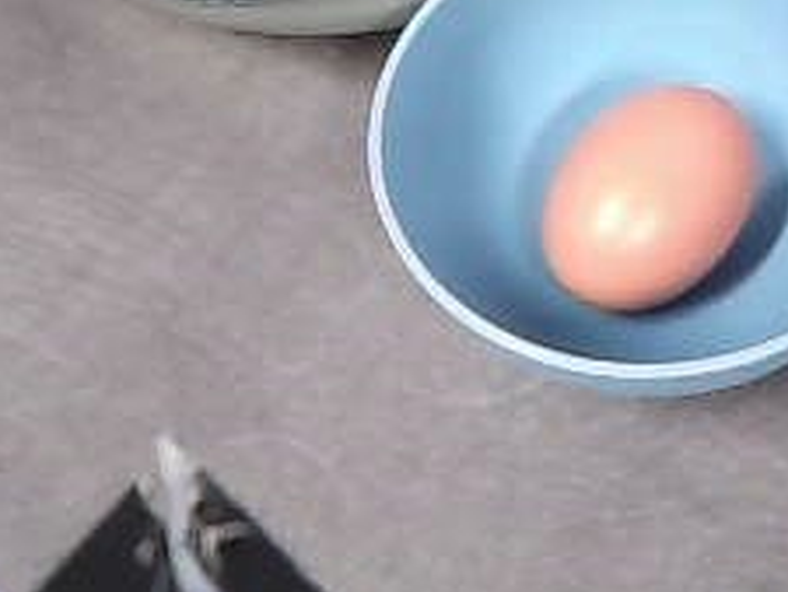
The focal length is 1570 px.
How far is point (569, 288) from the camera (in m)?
0.372
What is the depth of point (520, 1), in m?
0.386
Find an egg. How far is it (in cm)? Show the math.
Location: (653, 187)
Edge pixels: (562, 285), (737, 109)
Span in the image = sqrt((737 - 562)^2 + (285 - 109)^2) = 248 px
Physical span: about 5.7 cm
Depth = focal length * physical span / span in the image = 1570 * 5.7 / 248 = 36.1 cm
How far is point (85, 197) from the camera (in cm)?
44.6
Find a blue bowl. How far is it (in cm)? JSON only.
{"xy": [607, 1], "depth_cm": 38.7}
